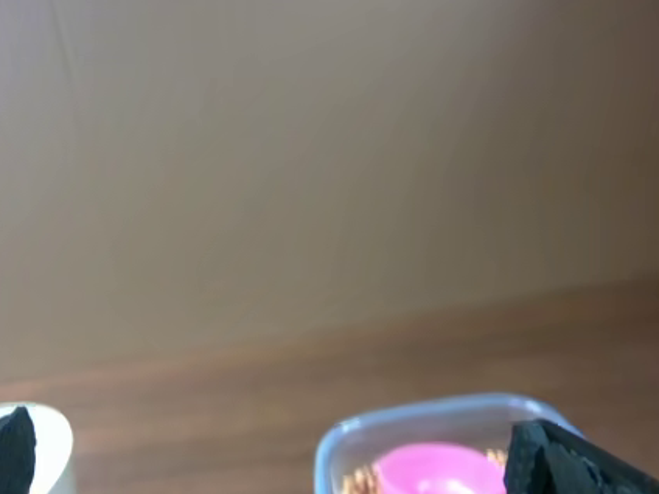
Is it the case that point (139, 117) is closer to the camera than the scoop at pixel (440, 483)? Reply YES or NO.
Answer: NO
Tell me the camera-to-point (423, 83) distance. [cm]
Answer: 58.8 cm
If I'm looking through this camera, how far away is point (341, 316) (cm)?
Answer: 65.8 cm
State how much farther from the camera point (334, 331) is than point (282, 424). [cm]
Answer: 17.4 cm
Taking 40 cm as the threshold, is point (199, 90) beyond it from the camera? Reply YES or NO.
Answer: YES
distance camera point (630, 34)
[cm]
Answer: 59.9 cm
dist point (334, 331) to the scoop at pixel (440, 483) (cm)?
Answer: 33.5 cm
